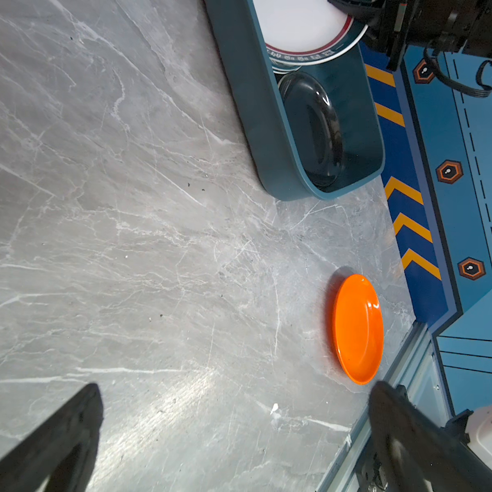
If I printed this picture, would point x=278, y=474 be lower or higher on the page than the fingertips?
Point x=278, y=474 is lower in the picture.
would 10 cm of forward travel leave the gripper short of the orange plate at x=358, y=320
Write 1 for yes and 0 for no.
1
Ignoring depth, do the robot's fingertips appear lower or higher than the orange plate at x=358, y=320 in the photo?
In the photo, the robot's fingertips appear lower than the orange plate at x=358, y=320.
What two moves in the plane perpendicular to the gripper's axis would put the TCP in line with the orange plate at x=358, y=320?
Move 19.9 cm right and 21.8 cm down.
